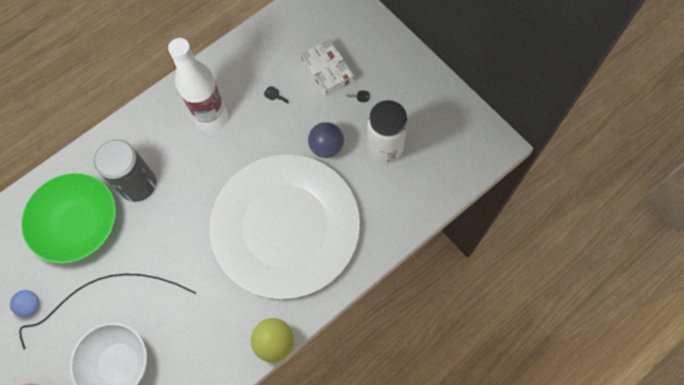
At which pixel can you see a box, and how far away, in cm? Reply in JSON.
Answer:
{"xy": [327, 67], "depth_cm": 116.0}

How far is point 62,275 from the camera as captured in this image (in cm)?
106.9

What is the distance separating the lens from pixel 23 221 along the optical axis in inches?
41.51

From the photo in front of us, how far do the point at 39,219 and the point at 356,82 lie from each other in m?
0.594

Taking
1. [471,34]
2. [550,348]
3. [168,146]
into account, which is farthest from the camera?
[550,348]

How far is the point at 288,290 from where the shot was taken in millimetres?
1040

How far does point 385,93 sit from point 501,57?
0.754 feet

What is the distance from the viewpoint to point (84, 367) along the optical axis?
998 millimetres

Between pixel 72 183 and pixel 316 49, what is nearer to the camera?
pixel 72 183

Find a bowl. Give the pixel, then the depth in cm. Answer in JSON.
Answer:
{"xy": [108, 362], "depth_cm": 101.7}

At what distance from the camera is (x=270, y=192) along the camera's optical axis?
1106 mm

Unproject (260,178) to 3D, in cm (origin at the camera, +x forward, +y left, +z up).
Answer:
(110.9, 13.9, 2.4)

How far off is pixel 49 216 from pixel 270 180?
1.239 feet

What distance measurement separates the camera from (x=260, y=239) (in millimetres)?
1079

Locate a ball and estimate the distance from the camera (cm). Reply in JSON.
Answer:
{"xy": [272, 340], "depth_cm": 96.2}

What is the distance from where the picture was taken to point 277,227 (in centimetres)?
108.5

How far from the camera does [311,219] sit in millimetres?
1089

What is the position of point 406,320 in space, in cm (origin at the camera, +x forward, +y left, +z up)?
(178.3, -17.8, -34.9)

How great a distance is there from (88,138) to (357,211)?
49.8 centimetres

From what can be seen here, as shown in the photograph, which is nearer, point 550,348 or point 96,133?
point 96,133
